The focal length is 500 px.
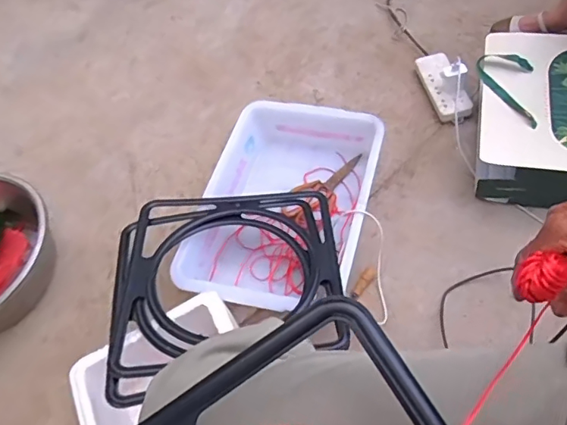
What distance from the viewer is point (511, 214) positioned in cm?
90.3

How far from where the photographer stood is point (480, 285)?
0.85m

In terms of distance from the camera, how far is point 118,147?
1184mm

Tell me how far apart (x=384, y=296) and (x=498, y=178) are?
0.30 meters

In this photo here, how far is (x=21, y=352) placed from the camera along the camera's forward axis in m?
0.96

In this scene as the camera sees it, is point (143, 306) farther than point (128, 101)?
No

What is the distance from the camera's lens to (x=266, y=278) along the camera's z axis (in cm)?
95.7

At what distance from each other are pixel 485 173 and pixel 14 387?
88.4 centimetres

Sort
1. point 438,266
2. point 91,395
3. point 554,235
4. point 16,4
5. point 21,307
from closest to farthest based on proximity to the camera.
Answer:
point 554,235
point 91,395
point 438,266
point 21,307
point 16,4

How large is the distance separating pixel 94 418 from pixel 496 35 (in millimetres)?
988

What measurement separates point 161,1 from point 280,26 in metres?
0.36

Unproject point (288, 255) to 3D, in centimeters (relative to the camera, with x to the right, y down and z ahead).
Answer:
(1.7, 7.7, 96.4)

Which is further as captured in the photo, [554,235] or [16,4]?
[16,4]

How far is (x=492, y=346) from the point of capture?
80.5 centimetres

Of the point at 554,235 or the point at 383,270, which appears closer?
the point at 554,235

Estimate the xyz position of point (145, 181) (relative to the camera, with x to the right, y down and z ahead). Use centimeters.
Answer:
(-27.9, -7.3, 110.2)

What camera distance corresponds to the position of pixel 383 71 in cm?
116.0

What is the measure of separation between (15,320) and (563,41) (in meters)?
1.19

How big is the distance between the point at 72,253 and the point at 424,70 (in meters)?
0.84

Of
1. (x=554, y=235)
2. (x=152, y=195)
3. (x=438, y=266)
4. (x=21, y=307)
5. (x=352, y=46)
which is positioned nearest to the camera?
(x=554, y=235)

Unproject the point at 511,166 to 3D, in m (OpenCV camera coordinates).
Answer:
(0.410, -0.083, 0.833)

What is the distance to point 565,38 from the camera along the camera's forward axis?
3.115 ft

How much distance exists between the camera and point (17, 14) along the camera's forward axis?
1.50 m
